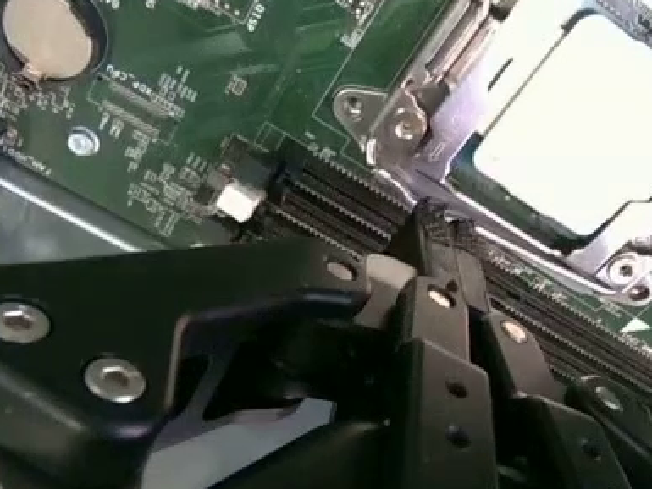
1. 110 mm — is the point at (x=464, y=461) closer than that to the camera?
yes
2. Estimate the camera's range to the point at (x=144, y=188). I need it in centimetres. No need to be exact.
about 18 cm
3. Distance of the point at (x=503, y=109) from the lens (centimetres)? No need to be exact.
about 15 cm
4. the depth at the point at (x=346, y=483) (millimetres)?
about 75 mm
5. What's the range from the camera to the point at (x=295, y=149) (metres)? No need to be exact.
about 0.17 m
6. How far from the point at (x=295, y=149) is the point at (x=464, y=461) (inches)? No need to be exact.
about 4 in
